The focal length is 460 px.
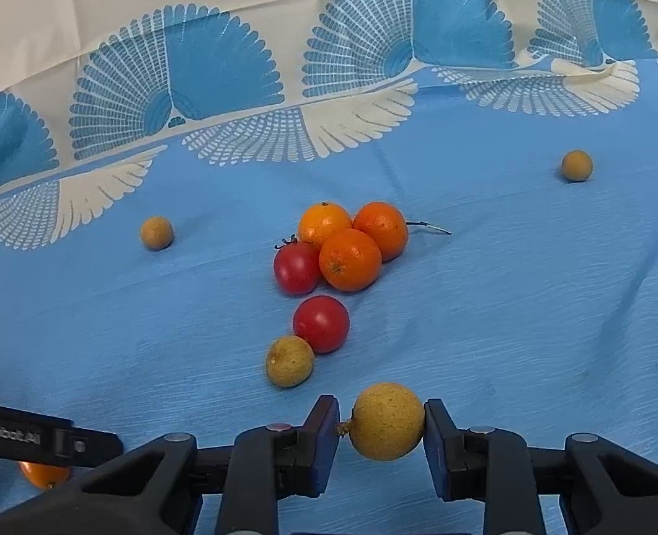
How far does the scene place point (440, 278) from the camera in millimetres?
269

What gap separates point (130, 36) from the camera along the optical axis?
1.512 feet

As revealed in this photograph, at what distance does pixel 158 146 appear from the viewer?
50.0 centimetres

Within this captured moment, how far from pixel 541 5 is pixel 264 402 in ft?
1.859

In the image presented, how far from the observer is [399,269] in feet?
0.930

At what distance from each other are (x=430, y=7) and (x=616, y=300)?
1.359ft

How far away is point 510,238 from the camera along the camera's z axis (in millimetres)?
285

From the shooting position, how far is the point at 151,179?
455 mm

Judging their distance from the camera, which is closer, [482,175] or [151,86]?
[482,175]

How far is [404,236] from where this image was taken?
0.950 ft

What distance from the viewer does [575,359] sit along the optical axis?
203 millimetres

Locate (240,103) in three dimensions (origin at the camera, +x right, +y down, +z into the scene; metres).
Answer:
(-0.107, -0.193, 0.518)

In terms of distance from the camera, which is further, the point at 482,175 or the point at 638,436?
the point at 482,175

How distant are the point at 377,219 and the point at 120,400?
19.3 cm

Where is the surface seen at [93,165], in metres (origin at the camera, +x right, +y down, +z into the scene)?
(-0.284, -0.125, 0.498)

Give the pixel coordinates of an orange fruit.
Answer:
[43, 475]

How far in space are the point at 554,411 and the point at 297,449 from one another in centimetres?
14.0
